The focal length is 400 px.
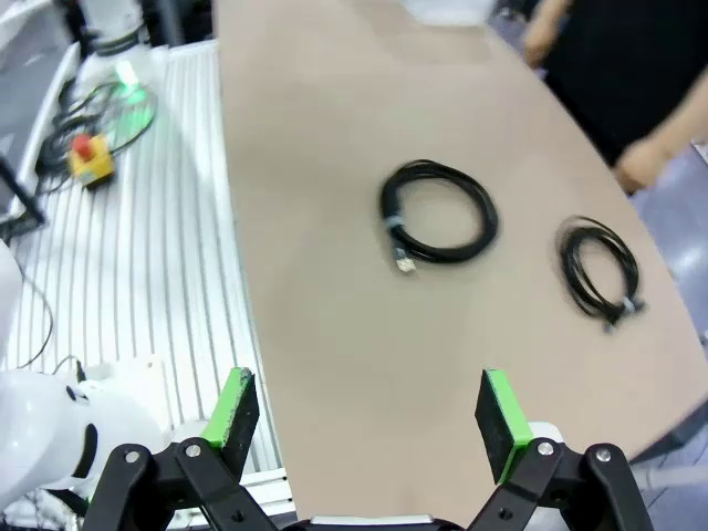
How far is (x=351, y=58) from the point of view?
631 millimetres

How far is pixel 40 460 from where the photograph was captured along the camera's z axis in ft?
0.735

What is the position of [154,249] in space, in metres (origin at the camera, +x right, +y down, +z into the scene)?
(-0.325, -0.042, 0.591)

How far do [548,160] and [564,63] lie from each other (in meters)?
0.353

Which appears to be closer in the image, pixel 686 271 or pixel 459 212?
pixel 459 212

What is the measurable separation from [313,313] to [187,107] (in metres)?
0.609

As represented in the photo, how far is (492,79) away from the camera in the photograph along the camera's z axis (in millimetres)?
644

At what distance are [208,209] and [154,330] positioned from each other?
22.1cm

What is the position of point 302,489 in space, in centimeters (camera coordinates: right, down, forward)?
(-4.9, 20.0, 33.5)

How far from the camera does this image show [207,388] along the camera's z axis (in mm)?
506

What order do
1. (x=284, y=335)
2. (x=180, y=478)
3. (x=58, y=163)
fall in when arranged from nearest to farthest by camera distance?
(x=180, y=478), (x=284, y=335), (x=58, y=163)

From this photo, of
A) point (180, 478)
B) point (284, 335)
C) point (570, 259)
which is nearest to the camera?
point (180, 478)

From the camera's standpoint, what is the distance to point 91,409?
12.64 inches

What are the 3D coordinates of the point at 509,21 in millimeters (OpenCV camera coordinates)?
(1250, -2059, 2615)

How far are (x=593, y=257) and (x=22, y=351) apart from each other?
2.910 ft

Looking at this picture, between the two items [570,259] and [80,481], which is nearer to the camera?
[80,481]

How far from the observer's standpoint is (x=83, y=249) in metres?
0.580

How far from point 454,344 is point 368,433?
0.424 feet

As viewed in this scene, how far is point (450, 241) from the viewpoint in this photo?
1.537 feet

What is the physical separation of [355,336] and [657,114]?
696 millimetres

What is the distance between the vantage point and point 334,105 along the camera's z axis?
56.4 centimetres

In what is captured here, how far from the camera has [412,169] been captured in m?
0.493

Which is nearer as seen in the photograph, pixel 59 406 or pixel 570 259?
pixel 59 406
